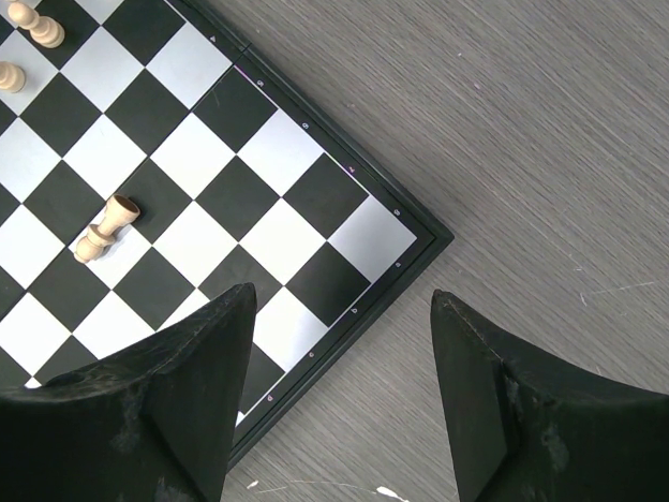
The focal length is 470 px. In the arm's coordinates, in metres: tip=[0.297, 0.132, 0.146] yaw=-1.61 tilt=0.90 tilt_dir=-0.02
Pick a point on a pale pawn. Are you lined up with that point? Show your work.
Pale pawn: pixel (47, 32)
Spot straight below the gripper: (348, 278)
Error right in the picture ≈ -0.168 m
Error up in the picture ≈ 0.136 m
Picture right, in the arm's axes = (cos(yaw), sin(yaw)) = (cos(-1.61), sin(-1.61)) = (-0.039, -0.999)
Picture up, in the arm's axes = (-sin(yaw), cos(yaw)) = (0.999, -0.039)
Move = error right · picture right + error up · picture up = -0.168 · (-0.039, -0.999) + 0.136 · (0.999, -0.039) = (0.142, 0.163) m
Target = tip + move = (0.297, 0.132) + (0.142, 0.163) = (0.439, 0.295) m
Distance to move = √(0.142² + 0.163²) = 0.216 m
Lined up (within 0.02 m)? 0.216 ≥ 0.02, so no
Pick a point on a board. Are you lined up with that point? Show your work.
Board: pixel (154, 115)
Spot straight below the gripper: (348, 278)
Error right in the picture ≈ -0.112 m
Error up in the picture ≈ 0.093 m
Picture right, in the arm's axes = (cos(yaw), sin(yaw)) = (cos(-1.61), sin(-1.61)) = (-0.039, -0.999)
Picture up, in the arm's axes = (-sin(yaw), cos(yaw)) = (0.999, -0.039)
Move = error right · picture right + error up · picture up = -0.112 · (-0.039, -0.999) + 0.093 · (0.999, -0.039) = (0.097, 0.108) m
Target = tip + move = (0.297, 0.132) + (0.097, 0.108) = (0.394, 0.240) m
Distance to move = √(0.097² + 0.108²) = 0.145 m
Lined up (within 0.02 m)? 0.145 ≥ 0.02, so no
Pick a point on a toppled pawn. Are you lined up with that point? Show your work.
Toppled pawn: pixel (123, 211)
Spot straight below the gripper: (348, 278)
Error right in the picture ≈ -0.123 m
Error up in the picture ≈ 0.036 m
Picture right, in the arm's axes = (cos(yaw), sin(yaw)) = (cos(-1.61), sin(-1.61)) = (-0.039, -0.999)
Picture up, in the arm's axes = (-sin(yaw), cos(yaw)) = (0.999, -0.039)
Move = error right · picture right + error up · picture up = -0.123 · (-0.039, -0.999) + 0.036 · (0.999, -0.039) = (0.041, 0.121) m
Target = tip + move = (0.297, 0.132) + (0.041, 0.121) = (0.338, 0.253) m
Distance to move = √(0.041² + 0.121²) = 0.128 m
Lined up (within 0.02 m)? 0.128 ≥ 0.02, so no
